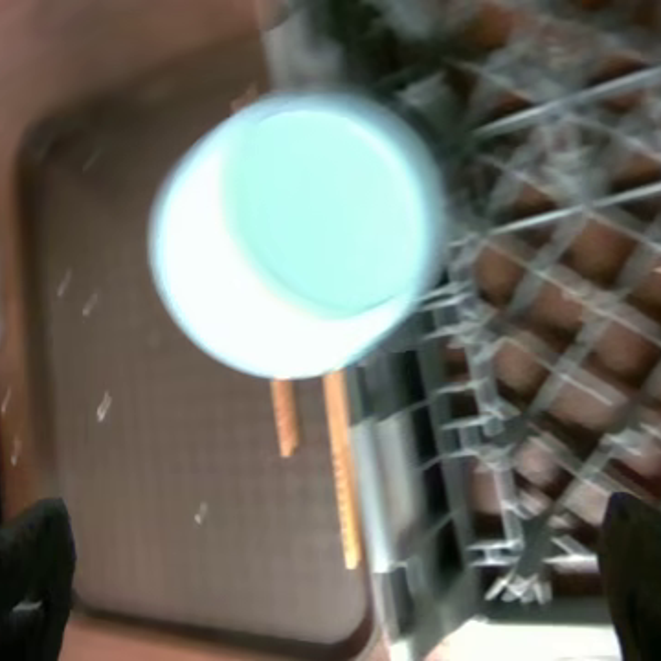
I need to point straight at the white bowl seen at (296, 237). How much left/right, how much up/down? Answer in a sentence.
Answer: Adjust 0.017 metres to the left and 0.010 metres up.
